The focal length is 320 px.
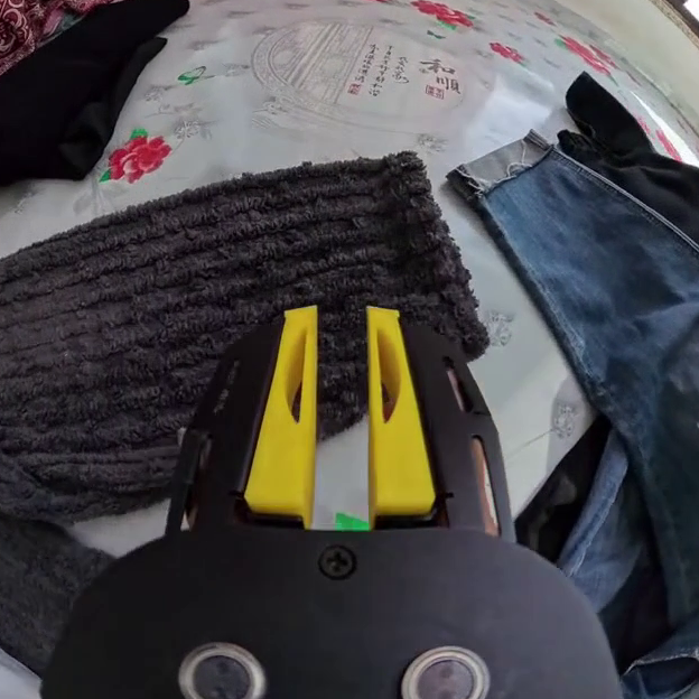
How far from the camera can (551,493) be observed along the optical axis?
236 millimetres

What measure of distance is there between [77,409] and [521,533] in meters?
0.37

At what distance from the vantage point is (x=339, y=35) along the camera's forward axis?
34.9 cm

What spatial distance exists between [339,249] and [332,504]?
0.655 ft

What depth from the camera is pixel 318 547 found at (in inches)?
1.98

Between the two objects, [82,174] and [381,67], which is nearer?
[82,174]

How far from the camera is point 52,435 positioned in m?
0.17

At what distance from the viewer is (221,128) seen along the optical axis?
283 millimetres

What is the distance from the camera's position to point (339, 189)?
25.7cm

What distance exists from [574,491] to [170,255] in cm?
40.8

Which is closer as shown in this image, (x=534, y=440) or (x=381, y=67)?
(x=534, y=440)

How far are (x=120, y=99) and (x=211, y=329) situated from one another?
348 mm

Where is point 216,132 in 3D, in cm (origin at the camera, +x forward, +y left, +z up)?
(28.1, 14.6, 23.9)

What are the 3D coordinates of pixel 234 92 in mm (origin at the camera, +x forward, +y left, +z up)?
(297, 140, 318)

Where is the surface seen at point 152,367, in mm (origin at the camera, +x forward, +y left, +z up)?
(211, 147, -16)

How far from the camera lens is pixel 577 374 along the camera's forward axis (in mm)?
280

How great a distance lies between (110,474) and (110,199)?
10.50 inches

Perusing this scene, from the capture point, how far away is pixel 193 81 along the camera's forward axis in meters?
0.29

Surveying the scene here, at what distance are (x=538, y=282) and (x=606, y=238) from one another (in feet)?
0.41

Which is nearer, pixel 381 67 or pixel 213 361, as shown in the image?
pixel 213 361

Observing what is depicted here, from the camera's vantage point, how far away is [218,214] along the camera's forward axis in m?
0.24
